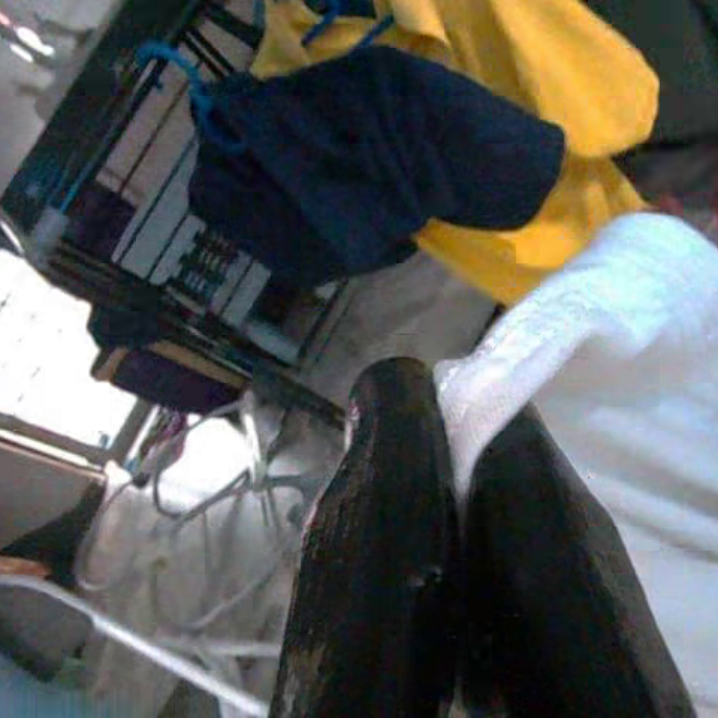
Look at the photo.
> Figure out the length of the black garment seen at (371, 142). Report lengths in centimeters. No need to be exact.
Roughly 40 cm.
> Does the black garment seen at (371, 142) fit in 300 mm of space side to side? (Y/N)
Y.
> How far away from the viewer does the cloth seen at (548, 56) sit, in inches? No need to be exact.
Roughly 24 in.
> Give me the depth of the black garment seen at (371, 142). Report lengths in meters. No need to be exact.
Roughly 0.62 m.
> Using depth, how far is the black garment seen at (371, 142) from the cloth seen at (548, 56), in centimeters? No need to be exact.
Roughly 20 cm.
